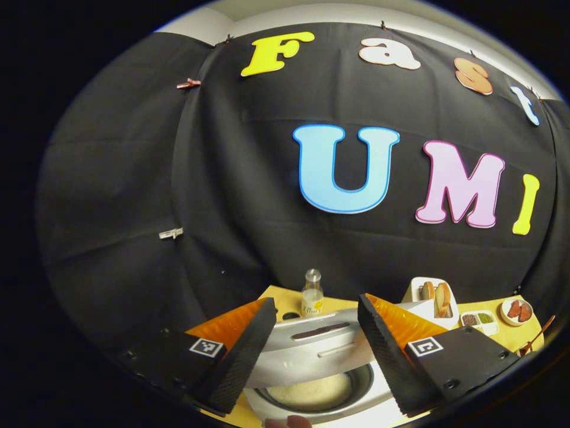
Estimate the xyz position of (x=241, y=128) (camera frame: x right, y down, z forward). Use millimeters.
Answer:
(-167, -346, 612)

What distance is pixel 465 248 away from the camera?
43.4cm

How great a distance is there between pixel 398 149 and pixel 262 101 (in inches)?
19.42

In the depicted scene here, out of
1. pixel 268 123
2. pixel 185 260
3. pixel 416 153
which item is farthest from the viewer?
pixel 185 260

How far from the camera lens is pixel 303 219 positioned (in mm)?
615

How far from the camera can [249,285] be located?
775 millimetres

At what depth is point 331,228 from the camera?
590 mm

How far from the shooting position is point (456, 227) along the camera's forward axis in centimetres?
43.9

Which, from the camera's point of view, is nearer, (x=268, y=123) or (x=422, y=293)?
(x=422, y=293)

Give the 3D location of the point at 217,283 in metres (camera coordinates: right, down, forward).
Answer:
(-0.335, 0.368, 0.814)

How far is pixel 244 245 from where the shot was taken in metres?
0.724

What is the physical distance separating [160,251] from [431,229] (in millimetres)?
1009

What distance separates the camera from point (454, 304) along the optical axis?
0.263 m

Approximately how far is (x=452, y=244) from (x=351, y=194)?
421 millimetres

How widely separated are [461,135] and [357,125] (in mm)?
372

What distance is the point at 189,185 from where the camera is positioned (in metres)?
0.712
